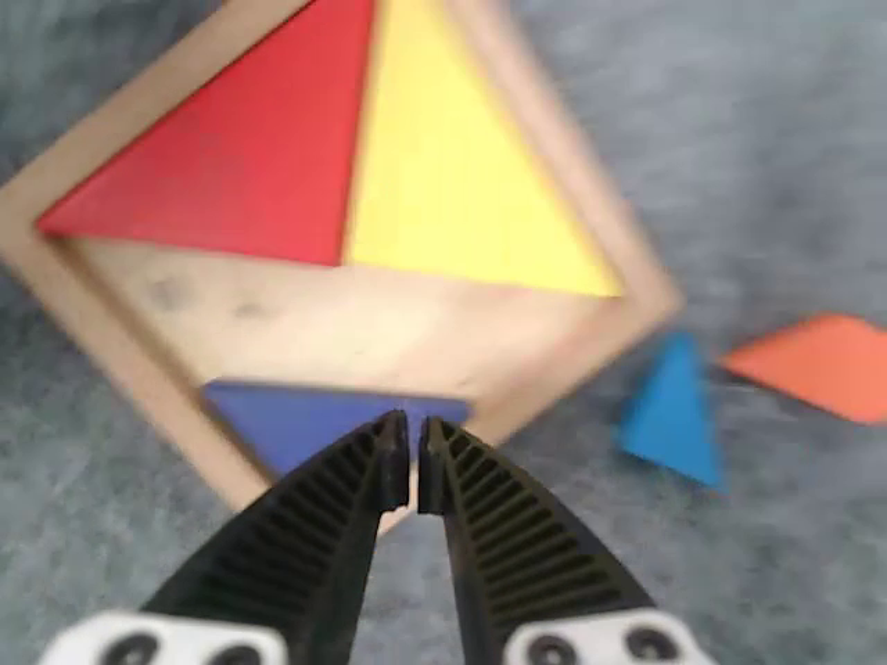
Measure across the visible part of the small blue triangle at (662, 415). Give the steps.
Physical span ≈ 2.4 cm
Opposite edges: (619, 422), (708, 409)
Span in pixels = √((708 - 619)² + (422 - 409)²) = 90 px
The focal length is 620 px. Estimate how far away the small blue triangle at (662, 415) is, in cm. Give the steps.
Depth = focal length · physical span / span in pixels = 620 · 2.4 / 90 = 16.5 cm
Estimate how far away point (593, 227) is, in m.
0.157
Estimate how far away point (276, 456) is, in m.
0.160
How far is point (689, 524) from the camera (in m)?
0.185
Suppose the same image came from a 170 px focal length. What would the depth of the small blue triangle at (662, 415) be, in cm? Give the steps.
Depth = focal length · physical span / span in pixels = 170 · 2.4 / 90 = 4.5 cm
